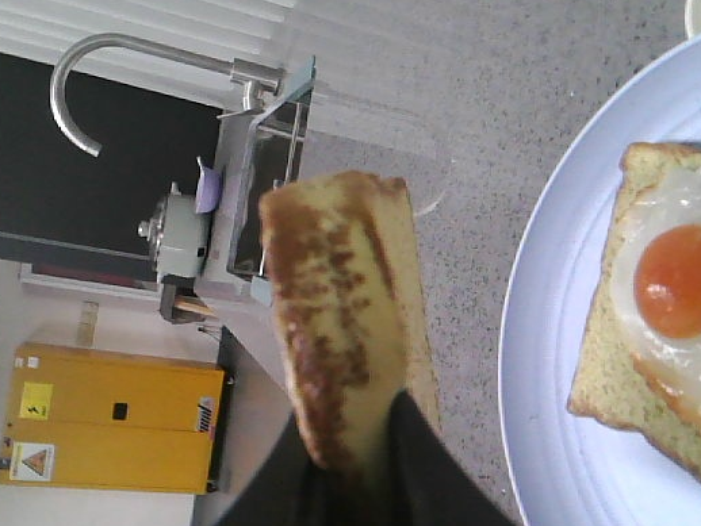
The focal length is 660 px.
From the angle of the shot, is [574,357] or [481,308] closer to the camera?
[574,357]

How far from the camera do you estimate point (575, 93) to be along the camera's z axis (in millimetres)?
357

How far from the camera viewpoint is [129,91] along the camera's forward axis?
6.316 feet

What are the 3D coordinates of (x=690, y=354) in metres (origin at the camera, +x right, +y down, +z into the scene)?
(0.109, 0.030, 0.216)

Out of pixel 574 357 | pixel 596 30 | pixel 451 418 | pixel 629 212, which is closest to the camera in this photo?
pixel 629 212

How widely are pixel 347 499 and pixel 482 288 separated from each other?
33.5 cm

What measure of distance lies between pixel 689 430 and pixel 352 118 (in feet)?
1.876

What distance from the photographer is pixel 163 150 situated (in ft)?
6.421

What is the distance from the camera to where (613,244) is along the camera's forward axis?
0.885 feet

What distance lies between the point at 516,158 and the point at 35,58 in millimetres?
1747

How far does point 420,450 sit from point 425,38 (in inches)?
20.96

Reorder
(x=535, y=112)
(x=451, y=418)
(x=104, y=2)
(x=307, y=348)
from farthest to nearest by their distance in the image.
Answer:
(x=104, y=2) > (x=451, y=418) > (x=535, y=112) > (x=307, y=348)

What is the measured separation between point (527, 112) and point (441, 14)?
191 mm

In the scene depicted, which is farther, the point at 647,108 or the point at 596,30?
the point at 596,30

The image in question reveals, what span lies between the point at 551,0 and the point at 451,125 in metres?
0.119

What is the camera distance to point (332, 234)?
10.0cm

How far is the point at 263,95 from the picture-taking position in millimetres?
1222

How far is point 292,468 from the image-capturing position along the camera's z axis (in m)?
0.088

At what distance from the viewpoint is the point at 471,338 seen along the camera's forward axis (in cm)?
41.5

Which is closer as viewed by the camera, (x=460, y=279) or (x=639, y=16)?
(x=639, y=16)

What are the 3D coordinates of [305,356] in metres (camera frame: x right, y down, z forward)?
(-0.006, 0.013, 0.095)

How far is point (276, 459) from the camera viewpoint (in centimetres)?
9.1

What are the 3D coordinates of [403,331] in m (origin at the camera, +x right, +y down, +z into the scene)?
(0.008, 0.011, 0.106)
